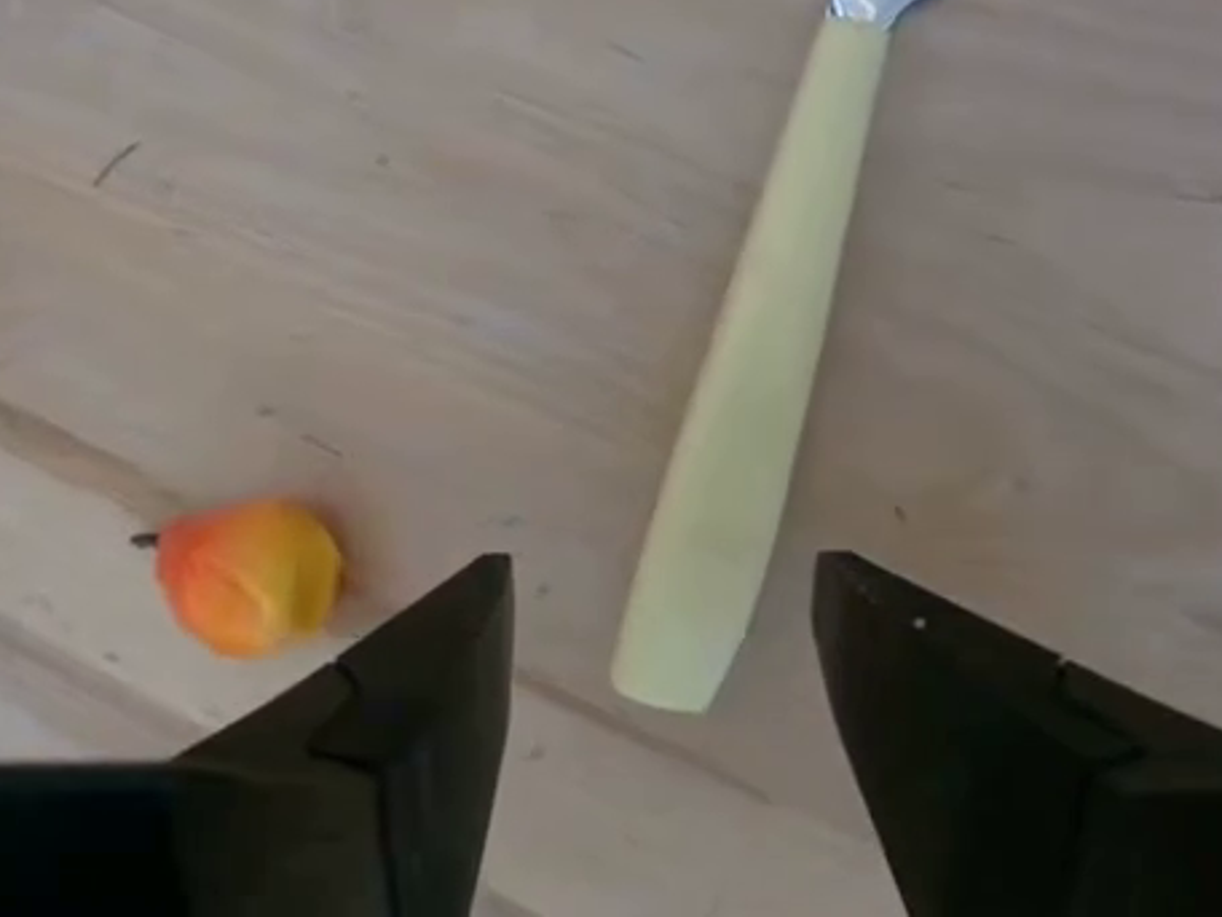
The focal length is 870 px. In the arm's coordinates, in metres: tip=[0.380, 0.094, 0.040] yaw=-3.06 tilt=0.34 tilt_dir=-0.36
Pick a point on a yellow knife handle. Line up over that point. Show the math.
Yellow knife handle: pixel (749, 435)
Where the gripper would land: (702, 514)
Error right in the image ≈ 0.006 m
Error up in the image ≈ 0.013 m
Image right, in the arm's axes = (cos(yaw), sin(yaw)) = (cos(-3.06), sin(-3.06)) = (-0.997, -0.082)
Image up, in the arm's axes = (-sin(yaw), cos(yaw)) = (0.082, -0.997)
Move = error right × image right + error up × image up = 0.006 × (-0.997, -0.082) + 0.013 × (0.082, -0.997) = (-0.005, -0.013) m
New position = tip + move = (0.380, 0.094) + (-0.005, -0.013) = (0.375, 0.081) m
Distance to move = √((-0.005)² + (-0.013)²) = 0.014 m
Already lined up (within 0.02 m)? 0.014 < 0.02, so yes
